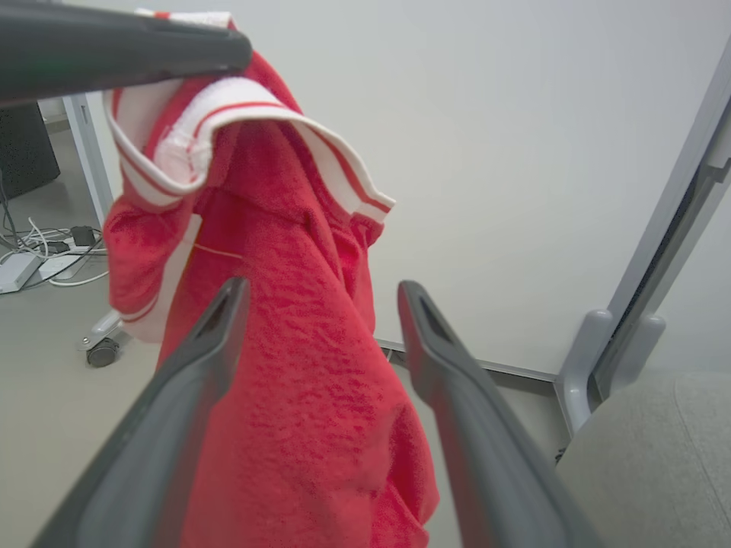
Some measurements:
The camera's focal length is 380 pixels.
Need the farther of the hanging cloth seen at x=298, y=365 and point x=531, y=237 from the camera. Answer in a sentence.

Out of the hanging cloth seen at x=298, y=365 and point x=531, y=237, the one further from the camera is point x=531, y=237.

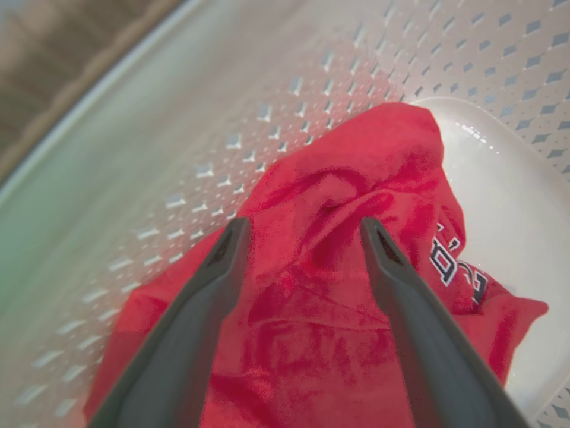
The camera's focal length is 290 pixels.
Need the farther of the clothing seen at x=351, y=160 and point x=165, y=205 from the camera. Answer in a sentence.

Out of the clothing seen at x=351, y=160 and point x=165, y=205, the one further from the camera is the clothing seen at x=351, y=160.

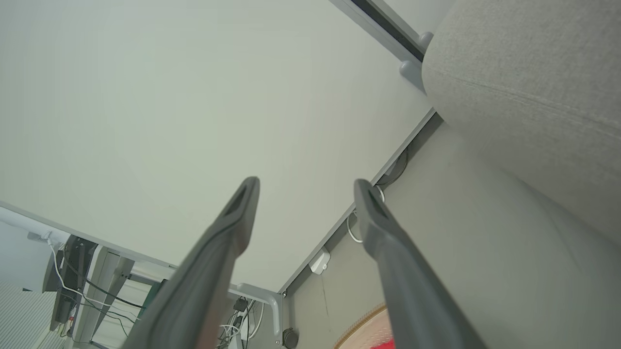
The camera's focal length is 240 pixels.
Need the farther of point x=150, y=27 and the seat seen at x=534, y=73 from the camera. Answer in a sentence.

Out of point x=150, y=27 and the seat seen at x=534, y=73, the one further from the camera is point x=150, y=27.

